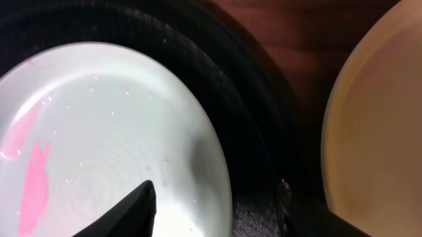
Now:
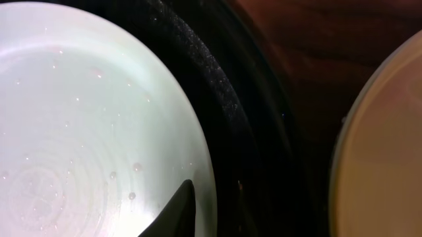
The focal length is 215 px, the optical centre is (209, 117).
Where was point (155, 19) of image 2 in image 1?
[165, 41]
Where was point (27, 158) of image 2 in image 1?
[81, 164]
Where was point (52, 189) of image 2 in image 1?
[103, 186]
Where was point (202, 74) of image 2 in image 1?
[208, 80]
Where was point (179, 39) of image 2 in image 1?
[186, 54]
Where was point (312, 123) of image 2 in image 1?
[306, 107]
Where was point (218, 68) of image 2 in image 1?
[221, 72]
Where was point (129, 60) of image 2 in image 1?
[149, 76]
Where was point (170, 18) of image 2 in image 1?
[177, 38]
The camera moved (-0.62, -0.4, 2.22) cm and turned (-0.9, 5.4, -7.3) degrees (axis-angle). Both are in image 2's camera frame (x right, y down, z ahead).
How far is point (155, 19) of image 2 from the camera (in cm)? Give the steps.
Match in image 1: (165, 41)
Lens distortion: small
Corrected for the turn = (165, 41) rotated by (0.9, -5.4, 7.3) degrees = (154, 29)
Parallax in y = 29 − 19 = 10 px
Pixels from centre = 29 − 117 = -88 px
Depth = (focal length × move down − pixels from centre × move ahead) / parallax = (215 × (-0.4) − (-88) × 2.22) / 10 = (-86 − (-195.36)) / 10 = 109.36 / 10 = 10.9 cm
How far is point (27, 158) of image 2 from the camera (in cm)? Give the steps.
Match in image 1: (81, 164)
Lens distortion: small
Corrected for the turn = (81, 164) rotated by (0.9, -5.4, 7.3) degrees = (47, 144)
Parallax in x = 47 − 27 = 20 px
Pixels from centre = 47 − 209 = -162 px
Depth = (focal length × move right − pixels from centre × move ahead) / parallax = (215 × (-0.62) − (-162) × 2.22) / 20 = (-133.3 − (-359.64)) / 20 = 226.34 / 20 = 11.3 cm
